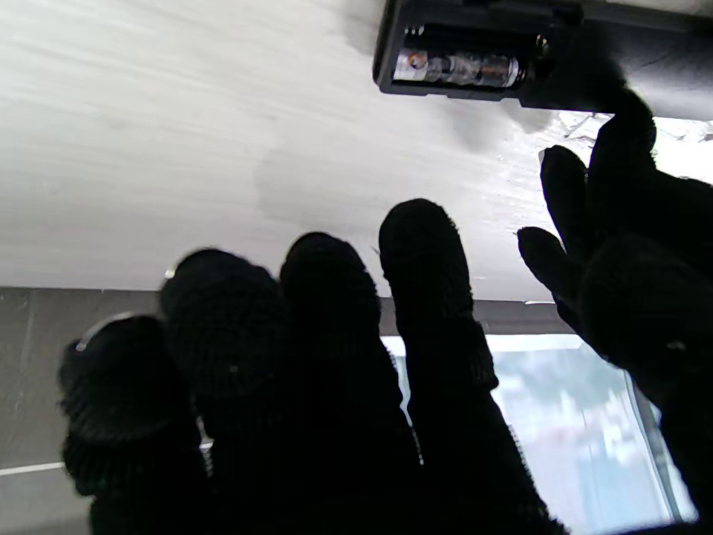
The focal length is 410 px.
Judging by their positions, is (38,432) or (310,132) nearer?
(310,132)

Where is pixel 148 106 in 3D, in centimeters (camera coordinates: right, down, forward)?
(-7.6, -5.9, 15.5)

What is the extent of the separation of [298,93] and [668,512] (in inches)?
37.52

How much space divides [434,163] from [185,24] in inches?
4.98

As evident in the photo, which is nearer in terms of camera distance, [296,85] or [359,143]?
[296,85]

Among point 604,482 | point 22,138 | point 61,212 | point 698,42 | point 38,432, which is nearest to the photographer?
point 698,42

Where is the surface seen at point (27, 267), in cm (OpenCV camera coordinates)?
(-23.7, 0.0, 31.1)

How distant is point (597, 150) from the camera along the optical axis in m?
0.150

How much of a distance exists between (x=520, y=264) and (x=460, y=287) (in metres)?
0.358

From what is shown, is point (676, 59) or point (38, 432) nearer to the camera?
point (676, 59)

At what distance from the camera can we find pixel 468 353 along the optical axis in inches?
3.60

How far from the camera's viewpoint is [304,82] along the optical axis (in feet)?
0.487

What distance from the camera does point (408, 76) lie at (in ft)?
0.432

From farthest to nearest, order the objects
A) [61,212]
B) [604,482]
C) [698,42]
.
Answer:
[604,482], [61,212], [698,42]

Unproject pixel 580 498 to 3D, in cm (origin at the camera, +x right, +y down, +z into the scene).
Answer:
(35.1, 36.2, 60.3)

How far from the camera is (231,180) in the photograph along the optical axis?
21.3 centimetres

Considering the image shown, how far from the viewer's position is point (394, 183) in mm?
228

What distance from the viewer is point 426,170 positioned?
216 mm

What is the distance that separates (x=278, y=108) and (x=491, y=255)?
0.275 metres

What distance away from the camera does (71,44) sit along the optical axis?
0.418 ft

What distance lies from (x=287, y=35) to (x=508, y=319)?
595 millimetres

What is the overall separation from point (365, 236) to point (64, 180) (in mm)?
179

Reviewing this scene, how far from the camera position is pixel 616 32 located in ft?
0.386
